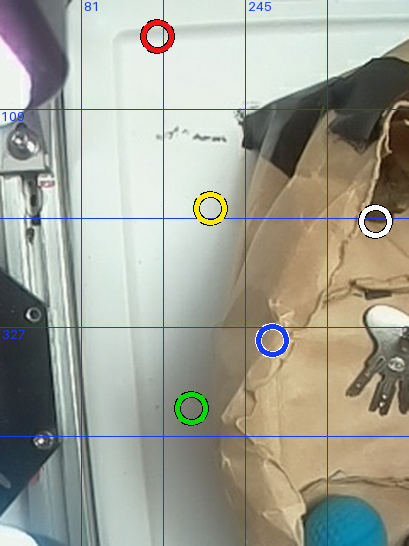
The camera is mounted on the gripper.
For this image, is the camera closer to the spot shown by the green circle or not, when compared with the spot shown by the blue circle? No
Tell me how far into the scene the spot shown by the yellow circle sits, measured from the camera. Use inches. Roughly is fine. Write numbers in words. Eleven inches
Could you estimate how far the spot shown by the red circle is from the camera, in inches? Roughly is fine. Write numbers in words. Twelve inches
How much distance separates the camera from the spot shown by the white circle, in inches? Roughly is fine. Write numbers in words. Eleven inches
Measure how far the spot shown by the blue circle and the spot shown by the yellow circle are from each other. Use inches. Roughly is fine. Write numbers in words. Six inches
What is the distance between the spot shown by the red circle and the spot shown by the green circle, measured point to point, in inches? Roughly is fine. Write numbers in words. Eight inches
